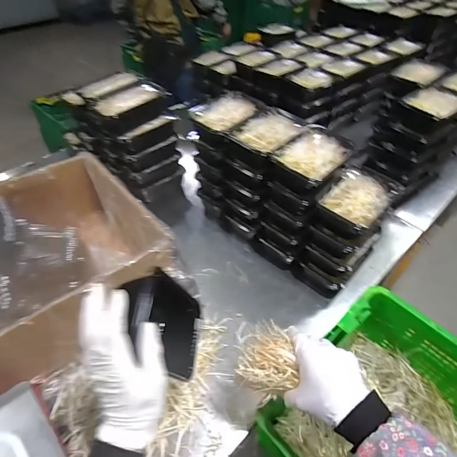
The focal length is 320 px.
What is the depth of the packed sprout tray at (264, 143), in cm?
74.8
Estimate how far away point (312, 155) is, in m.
0.666
